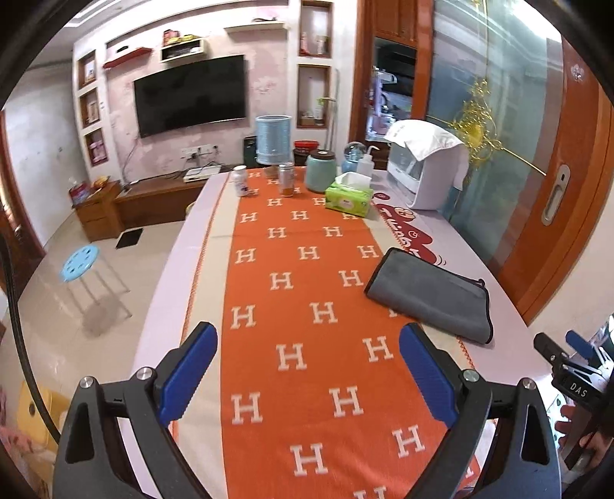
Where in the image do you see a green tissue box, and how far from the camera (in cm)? [348, 197], 66.9 cm
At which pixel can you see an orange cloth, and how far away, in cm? [299, 307], 44.1 cm
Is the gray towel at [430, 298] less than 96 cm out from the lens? Yep.
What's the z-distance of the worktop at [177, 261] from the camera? 52.4 cm.
